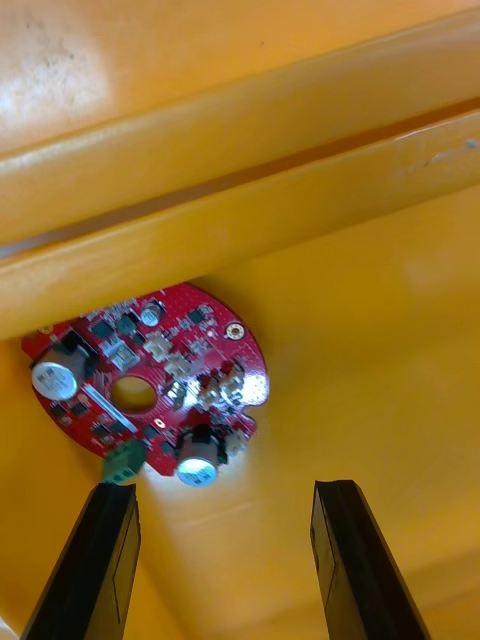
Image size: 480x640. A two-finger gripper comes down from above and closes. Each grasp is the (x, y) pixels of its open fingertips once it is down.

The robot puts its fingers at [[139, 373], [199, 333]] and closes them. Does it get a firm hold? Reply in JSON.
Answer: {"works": true}

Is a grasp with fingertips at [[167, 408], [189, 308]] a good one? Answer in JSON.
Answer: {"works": false, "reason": "slips"}

